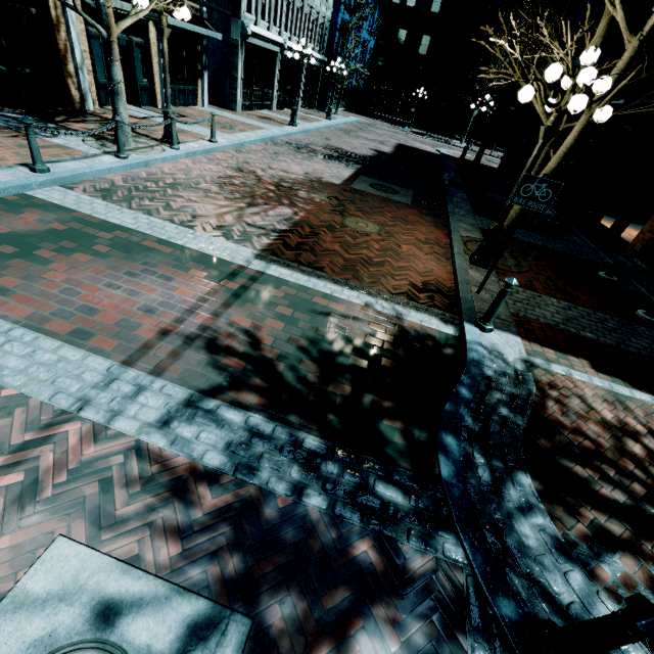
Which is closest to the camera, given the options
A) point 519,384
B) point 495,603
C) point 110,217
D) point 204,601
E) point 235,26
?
point 204,601

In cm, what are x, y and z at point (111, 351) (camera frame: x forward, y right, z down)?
(334, -220, 25)

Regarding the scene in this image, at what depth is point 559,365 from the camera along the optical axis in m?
4.64

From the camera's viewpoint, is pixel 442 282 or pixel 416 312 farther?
pixel 442 282

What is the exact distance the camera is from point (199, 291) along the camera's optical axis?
14.6 ft

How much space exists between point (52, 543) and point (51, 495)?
0.34m

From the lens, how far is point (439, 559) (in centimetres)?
246

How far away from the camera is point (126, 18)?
7.28m

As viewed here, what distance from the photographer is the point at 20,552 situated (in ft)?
6.55

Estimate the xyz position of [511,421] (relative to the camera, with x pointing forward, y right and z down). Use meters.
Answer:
(3.66, 2.06, 1.06)

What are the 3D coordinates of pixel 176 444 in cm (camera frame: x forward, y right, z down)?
(272, -125, 97)

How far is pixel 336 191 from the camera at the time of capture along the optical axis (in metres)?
9.90

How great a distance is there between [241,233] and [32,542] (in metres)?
5.19

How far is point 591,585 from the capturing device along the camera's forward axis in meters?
2.50

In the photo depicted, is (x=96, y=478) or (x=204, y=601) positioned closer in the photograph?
(x=204, y=601)

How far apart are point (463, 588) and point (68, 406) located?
3.41m

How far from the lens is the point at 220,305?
14.1 ft

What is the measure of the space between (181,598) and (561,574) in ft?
9.02

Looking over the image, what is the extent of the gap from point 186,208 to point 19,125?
562 centimetres

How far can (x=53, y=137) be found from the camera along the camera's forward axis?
25.8ft

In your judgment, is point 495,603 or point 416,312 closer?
point 495,603

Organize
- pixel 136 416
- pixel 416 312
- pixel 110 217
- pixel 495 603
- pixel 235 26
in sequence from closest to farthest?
pixel 495 603, pixel 136 416, pixel 416 312, pixel 110 217, pixel 235 26

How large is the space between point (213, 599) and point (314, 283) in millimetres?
4059
